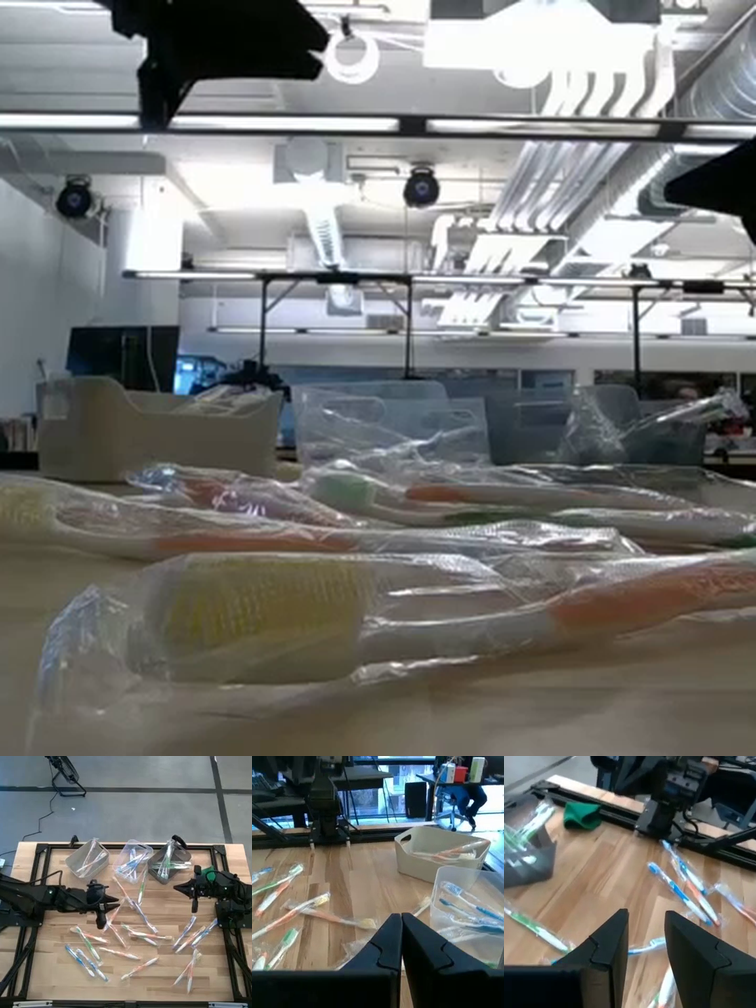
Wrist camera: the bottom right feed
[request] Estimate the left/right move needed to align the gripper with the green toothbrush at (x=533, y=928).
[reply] Roughly 15.1 cm left.
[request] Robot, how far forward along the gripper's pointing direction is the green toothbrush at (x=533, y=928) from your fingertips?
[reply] About 20.7 cm, forward only.
